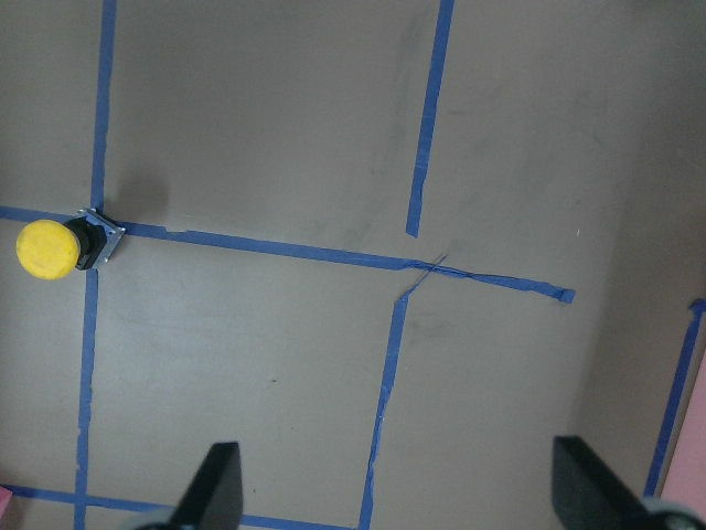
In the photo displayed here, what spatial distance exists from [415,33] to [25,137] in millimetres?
305

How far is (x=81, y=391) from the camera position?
42.4 centimetres

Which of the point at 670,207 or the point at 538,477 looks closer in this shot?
the point at 670,207

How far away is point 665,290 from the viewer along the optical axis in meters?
0.41

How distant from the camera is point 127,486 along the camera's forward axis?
0.44 m

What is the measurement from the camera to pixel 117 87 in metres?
0.38

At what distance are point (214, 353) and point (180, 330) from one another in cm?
3.3

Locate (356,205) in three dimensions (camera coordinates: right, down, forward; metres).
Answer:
(0.001, -0.046, 0.399)

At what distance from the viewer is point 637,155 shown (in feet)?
1.29

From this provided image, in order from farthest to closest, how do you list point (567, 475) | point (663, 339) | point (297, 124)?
point (663, 339), point (297, 124), point (567, 475)

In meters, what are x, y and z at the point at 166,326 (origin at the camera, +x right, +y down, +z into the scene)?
(-0.153, 0.049, 0.415)

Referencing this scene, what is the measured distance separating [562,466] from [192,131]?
0.34 m

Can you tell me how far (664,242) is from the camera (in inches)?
15.91

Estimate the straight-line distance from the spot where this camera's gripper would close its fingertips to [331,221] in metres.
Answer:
0.26

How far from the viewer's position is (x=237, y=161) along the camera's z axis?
0.39 meters

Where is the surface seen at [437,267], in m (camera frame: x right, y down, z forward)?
(0.065, 0.002, 0.407)

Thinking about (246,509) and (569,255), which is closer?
(569,255)

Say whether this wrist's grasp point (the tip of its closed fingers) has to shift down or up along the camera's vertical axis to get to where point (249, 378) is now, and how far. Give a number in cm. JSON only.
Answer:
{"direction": "down", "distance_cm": 3.5}

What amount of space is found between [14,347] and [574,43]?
1.639 feet

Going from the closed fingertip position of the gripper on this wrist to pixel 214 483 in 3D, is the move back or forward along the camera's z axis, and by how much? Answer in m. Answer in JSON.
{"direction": "back", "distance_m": 0.039}

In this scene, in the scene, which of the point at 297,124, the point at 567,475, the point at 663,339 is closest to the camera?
the point at 567,475

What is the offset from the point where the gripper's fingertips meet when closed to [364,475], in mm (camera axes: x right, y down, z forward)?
(-4, 121, 276)

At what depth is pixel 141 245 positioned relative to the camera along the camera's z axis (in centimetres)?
40.4

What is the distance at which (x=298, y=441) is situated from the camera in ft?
1.42

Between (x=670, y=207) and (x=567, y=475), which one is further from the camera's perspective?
(x=670, y=207)

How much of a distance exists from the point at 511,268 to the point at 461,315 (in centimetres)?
5.4

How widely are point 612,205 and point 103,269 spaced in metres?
0.40
